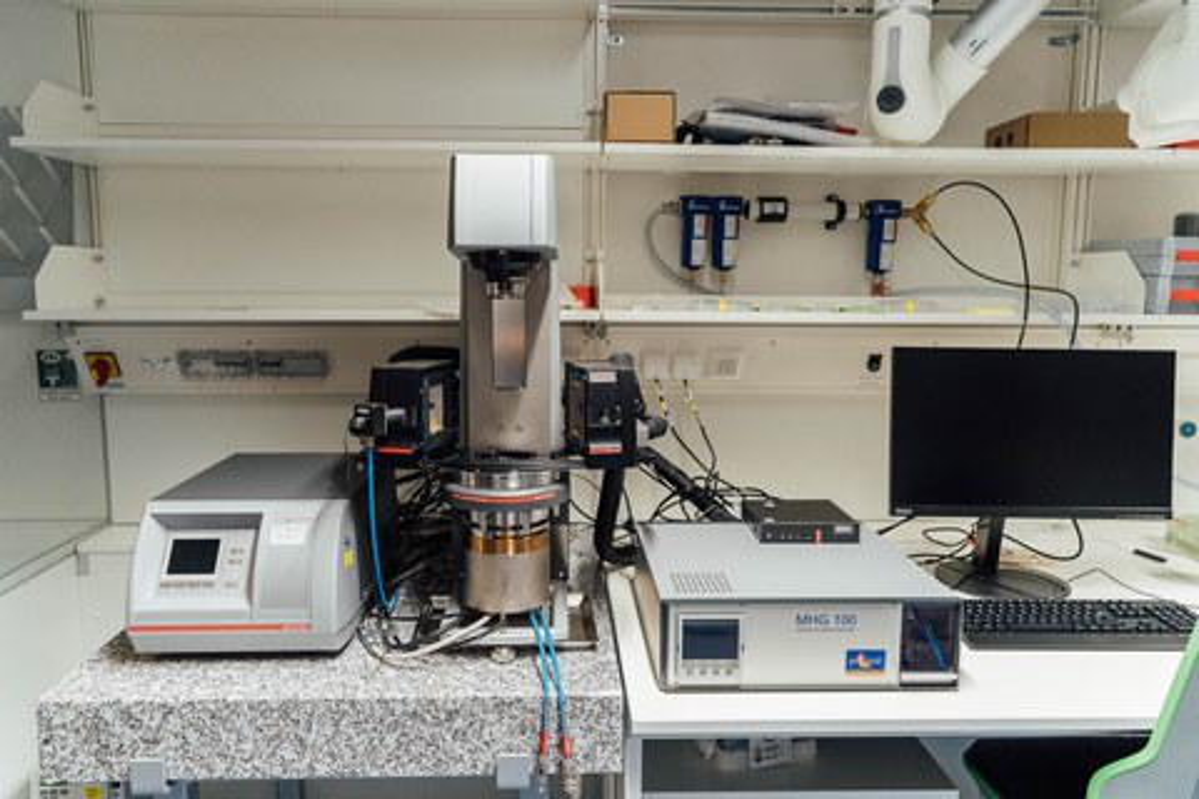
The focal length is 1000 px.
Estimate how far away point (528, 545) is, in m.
1.587
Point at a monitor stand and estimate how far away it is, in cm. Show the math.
Pixel: (995, 575)
Endpoints: (942, 563), (1067, 593)
Span in the image = sqrt((1067 - 942)^2 + (593 - 563)^2) = 129 px
Real span: about 24.9 cm
Distance from the camera = focal length * real span / span in the image = 1000 * 24.9 / 129 = 193.0 cm
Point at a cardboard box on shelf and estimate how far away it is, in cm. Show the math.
Pixel: (1062, 131)
Endpoints: (987, 133), (1127, 128)
Span in the image = sqrt((1127 - 987)^2 + (133 - 128)^2) = 140 px
Real span: about 29.1 cm
Distance from the camera = focal length * real span / span in the image = 1000 * 29.1 / 140 = 207.9 cm
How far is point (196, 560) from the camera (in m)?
1.568
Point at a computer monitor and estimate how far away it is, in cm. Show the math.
Pixel: (1027, 445)
Endpoints: (890, 463), (1172, 428)
Span in the image = sqrt((1172 - 890)^2 + (463 - 428)^2) = 284 px
Real span: about 53.6 cm
Distance from the camera = focal length * real span / span in the image = 1000 * 53.6 / 284 = 188.7 cm
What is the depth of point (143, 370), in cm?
224.3
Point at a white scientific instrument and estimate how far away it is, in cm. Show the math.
Pixel: (790, 612)
Endpoints: (635, 593), (957, 635)
Span in the image = sqrt((957 - 635)^2 + (635 - 593)^2) = 325 px
Real span: about 50.1 cm
Distance from the camera = focal length * real span / span in the image = 1000 * 50.1 / 325 = 154.2 cm
